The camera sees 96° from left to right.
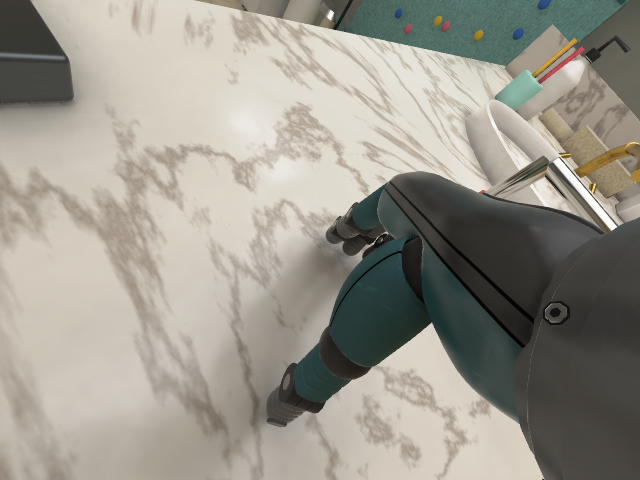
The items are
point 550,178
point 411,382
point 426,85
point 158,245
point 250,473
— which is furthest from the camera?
point 426,85

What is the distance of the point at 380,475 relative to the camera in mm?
169

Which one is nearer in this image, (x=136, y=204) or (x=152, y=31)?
(x=136, y=204)

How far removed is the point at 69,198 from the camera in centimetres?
15.2

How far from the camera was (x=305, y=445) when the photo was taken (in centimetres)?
15.5

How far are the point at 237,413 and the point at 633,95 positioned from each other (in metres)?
2.701

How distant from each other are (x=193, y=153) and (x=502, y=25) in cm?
234.1

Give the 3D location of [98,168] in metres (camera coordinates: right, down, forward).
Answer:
(-0.127, -0.041, 0.167)

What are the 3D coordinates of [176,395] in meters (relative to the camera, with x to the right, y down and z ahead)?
(-0.067, 0.073, 0.137)

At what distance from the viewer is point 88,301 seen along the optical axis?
5.34 inches

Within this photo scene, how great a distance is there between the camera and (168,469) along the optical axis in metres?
0.123

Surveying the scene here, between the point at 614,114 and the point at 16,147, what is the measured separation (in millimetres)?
1716

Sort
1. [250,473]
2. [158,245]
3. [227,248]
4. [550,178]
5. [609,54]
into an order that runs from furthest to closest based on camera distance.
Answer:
1. [609,54]
2. [550,178]
3. [227,248]
4. [158,245]
5. [250,473]

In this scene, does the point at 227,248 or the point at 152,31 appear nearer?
the point at 227,248

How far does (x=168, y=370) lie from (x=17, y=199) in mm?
110

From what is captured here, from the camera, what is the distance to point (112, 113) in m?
0.187

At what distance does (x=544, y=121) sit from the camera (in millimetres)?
1133

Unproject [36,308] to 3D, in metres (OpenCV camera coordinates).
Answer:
(-0.122, 0.029, 0.125)

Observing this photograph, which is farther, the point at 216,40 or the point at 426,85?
the point at 426,85

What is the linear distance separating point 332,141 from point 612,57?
2.488 meters

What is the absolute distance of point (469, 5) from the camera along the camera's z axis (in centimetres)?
184.1

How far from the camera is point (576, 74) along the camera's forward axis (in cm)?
83.9

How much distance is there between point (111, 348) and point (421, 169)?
370 millimetres
